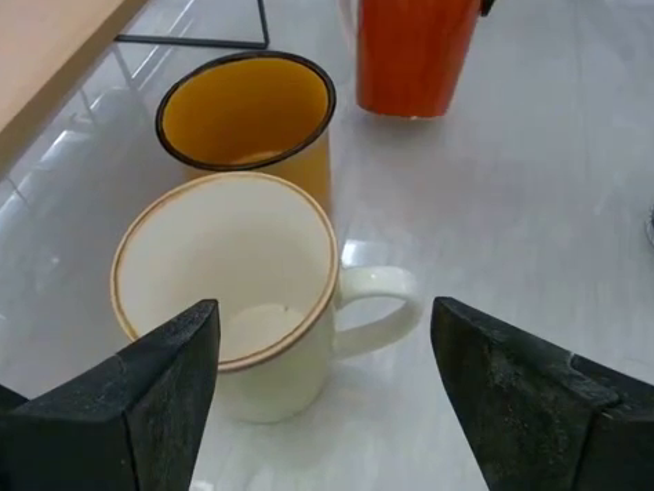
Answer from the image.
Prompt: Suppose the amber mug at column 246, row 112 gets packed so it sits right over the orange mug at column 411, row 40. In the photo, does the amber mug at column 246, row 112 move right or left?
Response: right

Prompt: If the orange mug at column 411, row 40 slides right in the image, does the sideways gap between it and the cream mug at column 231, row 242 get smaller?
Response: no

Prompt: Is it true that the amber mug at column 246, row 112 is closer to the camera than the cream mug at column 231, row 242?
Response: no

